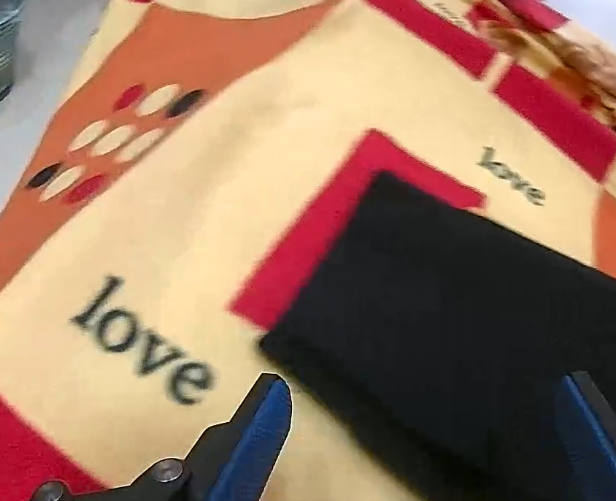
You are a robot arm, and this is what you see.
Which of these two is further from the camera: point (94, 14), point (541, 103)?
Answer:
point (94, 14)
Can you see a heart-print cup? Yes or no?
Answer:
no
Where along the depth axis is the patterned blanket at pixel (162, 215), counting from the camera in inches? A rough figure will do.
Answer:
8
